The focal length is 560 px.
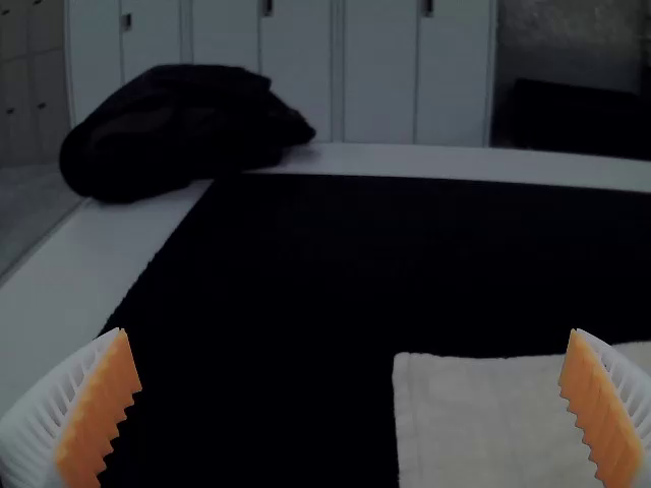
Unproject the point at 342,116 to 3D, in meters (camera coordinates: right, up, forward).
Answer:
(-0.080, 0.870, 3.465)

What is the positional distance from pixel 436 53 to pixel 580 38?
4.041 ft

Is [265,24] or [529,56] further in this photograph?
[529,56]

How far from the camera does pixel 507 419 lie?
382mm

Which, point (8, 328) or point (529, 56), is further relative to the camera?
point (529, 56)

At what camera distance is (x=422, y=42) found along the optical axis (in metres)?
3.208

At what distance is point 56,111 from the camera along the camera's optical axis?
350.4 centimetres

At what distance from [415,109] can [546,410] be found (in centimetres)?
321.0

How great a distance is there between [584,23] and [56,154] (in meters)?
4.085

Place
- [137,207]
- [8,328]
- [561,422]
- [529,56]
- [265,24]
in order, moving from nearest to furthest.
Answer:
1. [561,422]
2. [8,328]
3. [137,207]
4. [265,24]
5. [529,56]

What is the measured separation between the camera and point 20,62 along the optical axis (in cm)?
328.9

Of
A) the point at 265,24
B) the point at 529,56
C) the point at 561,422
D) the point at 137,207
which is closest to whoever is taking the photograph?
the point at 561,422

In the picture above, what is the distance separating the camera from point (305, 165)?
97.6 cm

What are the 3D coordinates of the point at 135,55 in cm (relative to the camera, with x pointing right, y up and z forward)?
(-146.7, 133.1, 327.1)

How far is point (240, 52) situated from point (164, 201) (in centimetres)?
276.3

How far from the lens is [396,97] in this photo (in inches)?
133.41

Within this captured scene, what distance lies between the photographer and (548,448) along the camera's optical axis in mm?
351

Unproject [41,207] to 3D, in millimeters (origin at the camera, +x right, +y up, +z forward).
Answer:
(-1916, 282, 2908)

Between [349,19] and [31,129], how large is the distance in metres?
2.559

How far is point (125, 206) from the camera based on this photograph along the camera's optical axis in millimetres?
799

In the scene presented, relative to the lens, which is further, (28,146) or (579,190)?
(28,146)

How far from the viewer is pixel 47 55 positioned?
10.781 ft

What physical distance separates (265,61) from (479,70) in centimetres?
134.0
